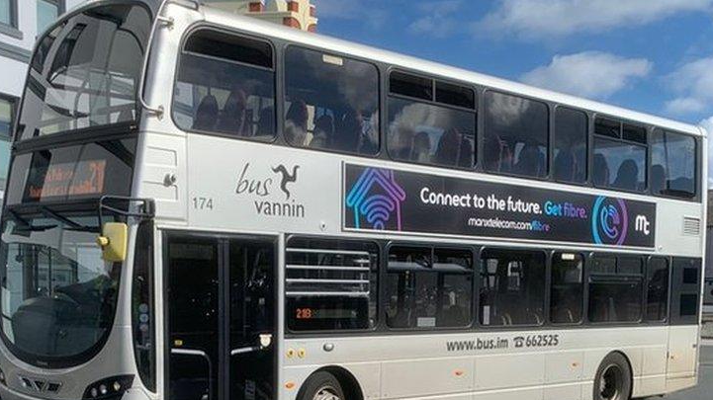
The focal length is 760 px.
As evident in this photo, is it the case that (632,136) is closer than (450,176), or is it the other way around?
(450,176)

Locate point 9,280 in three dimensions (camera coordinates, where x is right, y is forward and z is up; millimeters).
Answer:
(-3227, 6907, -743)

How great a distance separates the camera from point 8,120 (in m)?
18.8

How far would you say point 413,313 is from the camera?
838 centimetres

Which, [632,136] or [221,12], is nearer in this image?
[221,12]

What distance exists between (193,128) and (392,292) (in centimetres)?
286

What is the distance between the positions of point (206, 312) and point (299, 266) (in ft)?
3.66

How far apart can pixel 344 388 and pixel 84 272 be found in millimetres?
2982

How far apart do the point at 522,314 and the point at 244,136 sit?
4.46 metres

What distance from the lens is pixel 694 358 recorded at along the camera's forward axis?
1193cm

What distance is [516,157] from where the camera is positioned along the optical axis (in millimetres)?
9500

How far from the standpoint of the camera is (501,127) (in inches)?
367

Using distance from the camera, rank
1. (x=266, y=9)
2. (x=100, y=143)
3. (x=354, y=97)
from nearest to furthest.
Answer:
(x=100, y=143) < (x=354, y=97) < (x=266, y=9)

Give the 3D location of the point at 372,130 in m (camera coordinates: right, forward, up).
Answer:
(0.17, 8.13, 0.74)

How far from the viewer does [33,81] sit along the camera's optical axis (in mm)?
7368

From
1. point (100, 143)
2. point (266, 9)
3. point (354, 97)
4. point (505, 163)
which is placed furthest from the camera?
point (266, 9)

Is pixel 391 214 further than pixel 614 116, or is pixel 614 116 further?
pixel 614 116

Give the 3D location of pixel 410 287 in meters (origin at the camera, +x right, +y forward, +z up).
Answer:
(0.60, 8.35, -0.97)

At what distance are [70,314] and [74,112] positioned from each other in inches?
73.2

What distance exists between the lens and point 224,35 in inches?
275

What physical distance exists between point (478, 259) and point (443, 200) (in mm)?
916

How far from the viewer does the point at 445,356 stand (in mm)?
8633

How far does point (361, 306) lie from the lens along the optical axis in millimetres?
7906
